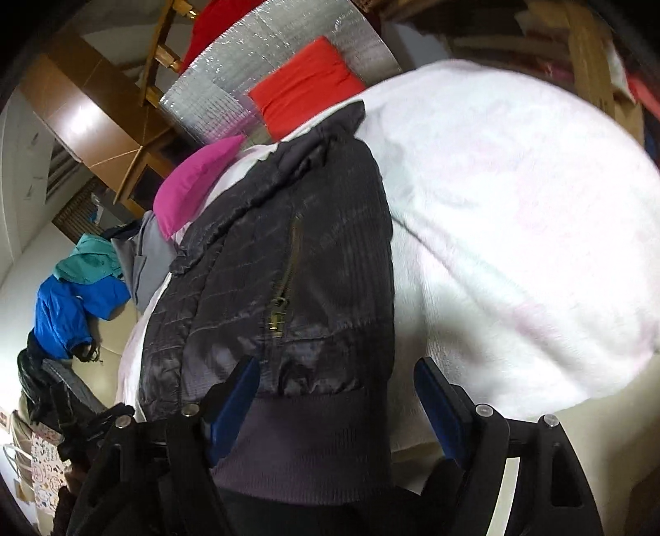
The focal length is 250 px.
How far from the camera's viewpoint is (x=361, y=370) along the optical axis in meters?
0.136

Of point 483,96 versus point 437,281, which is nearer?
point 437,281

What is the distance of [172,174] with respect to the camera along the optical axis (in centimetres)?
68.3

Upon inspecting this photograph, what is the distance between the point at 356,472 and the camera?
4.37 inches

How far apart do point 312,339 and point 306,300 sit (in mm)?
31

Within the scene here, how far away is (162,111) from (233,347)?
1.334 metres

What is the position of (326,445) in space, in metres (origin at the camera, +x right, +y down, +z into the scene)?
(-0.005, 0.088, 0.125)

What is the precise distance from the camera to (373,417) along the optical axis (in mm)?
127

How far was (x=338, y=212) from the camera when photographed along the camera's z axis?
8.04 inches

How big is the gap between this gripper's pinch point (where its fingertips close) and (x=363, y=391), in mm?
25

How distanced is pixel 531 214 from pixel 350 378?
0.532 feet

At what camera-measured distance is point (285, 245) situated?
249 mm

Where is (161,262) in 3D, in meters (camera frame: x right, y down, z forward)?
(-0.624, -0.100, 0.754)

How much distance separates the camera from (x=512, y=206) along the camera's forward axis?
141mm

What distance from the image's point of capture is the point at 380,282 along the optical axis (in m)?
0.154

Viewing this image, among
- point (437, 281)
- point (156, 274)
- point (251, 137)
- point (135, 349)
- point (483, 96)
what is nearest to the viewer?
point (437, 281)

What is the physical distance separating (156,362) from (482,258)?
1.244 ft

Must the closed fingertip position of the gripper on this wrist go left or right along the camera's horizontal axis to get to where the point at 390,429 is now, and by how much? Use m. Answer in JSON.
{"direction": "right", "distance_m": 0.031}

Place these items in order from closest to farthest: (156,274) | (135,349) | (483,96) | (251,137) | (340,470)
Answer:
(340,470) < (483,96) < (135,349) < (156,274) < (251,137)

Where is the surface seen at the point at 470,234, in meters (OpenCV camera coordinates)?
(0.091, -0.037, 0.151)

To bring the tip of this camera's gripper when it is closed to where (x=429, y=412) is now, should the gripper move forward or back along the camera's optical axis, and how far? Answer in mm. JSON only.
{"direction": "back", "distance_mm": 39}

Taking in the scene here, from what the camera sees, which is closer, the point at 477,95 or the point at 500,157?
the point at 500,157

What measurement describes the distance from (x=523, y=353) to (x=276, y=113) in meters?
1.022

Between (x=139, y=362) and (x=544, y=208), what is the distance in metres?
0.768

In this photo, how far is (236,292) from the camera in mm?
241

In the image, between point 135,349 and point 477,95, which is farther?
point 135,349

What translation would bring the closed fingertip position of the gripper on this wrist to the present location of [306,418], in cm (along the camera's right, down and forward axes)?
(-1.8, 4.2, 1.1)
